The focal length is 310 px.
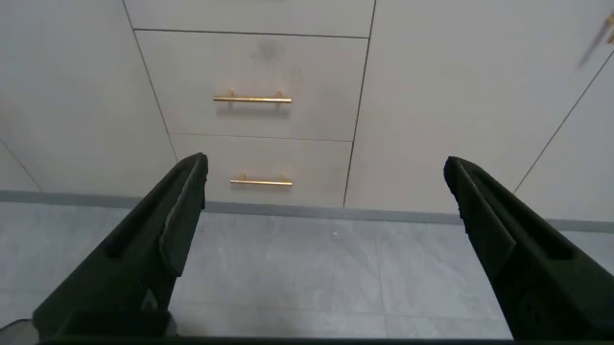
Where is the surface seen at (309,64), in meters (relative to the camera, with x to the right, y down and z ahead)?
(0.006, -0.194, 0.567)

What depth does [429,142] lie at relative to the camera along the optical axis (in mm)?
680

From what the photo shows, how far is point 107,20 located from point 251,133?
0.32m

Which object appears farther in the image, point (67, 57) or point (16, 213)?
point (16, 213)

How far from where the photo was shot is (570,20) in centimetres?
50.0

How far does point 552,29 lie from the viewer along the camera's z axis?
0.51 meters

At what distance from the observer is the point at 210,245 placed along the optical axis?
916 mm

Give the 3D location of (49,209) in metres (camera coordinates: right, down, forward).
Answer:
(-0.834, 0.122, 1.009)

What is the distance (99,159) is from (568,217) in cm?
126.8

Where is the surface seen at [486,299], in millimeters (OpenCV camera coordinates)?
(475, 335, 815)

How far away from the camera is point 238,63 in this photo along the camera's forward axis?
0.57m

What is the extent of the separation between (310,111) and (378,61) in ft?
0.53

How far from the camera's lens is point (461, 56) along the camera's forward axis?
545 mm

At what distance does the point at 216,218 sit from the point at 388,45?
70.6cm

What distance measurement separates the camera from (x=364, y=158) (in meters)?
0.72

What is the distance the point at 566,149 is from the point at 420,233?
41.1cm

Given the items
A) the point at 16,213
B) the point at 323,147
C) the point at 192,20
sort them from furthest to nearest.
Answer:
the point at 16,213, the point at 323,147, the point at 192,20

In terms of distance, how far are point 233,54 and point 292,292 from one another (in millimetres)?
608

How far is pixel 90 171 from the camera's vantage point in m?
0.82

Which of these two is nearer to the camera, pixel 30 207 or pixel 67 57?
pixel 67 57

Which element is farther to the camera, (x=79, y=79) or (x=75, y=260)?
(x=75, y=260)

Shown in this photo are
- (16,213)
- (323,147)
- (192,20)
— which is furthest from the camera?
(16,213)

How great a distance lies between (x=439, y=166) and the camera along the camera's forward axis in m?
0.73
